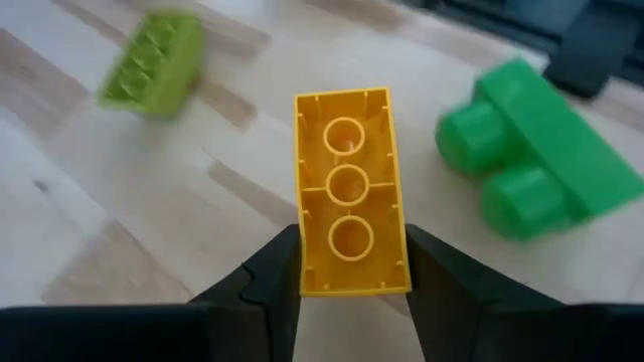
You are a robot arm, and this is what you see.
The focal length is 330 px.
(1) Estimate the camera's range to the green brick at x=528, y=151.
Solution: 0.11 m
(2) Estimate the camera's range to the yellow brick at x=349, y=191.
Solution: 0.10 m
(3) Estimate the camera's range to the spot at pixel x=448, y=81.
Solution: 0.16 m
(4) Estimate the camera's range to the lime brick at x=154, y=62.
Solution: 0.17 m
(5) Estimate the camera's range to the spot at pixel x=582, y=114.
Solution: 0.14 m
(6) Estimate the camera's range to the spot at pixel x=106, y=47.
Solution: 0.21 m
